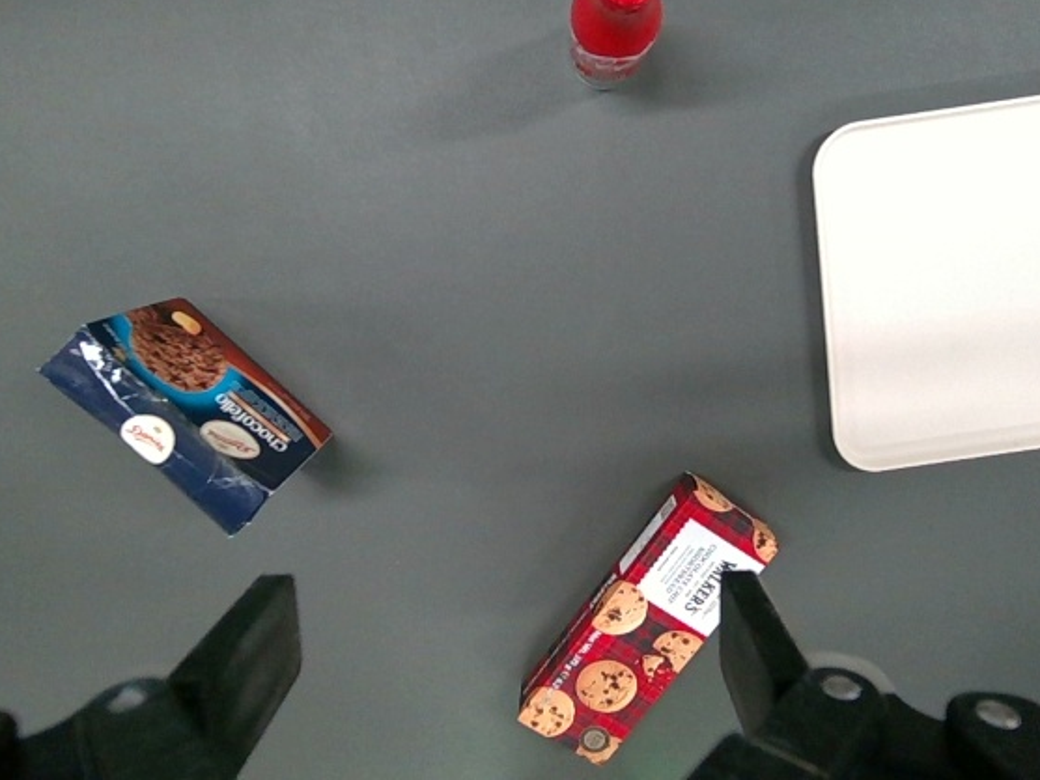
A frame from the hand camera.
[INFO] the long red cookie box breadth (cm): 9
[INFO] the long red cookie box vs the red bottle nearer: red bottle
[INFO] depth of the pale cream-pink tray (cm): 53
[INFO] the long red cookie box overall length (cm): 24
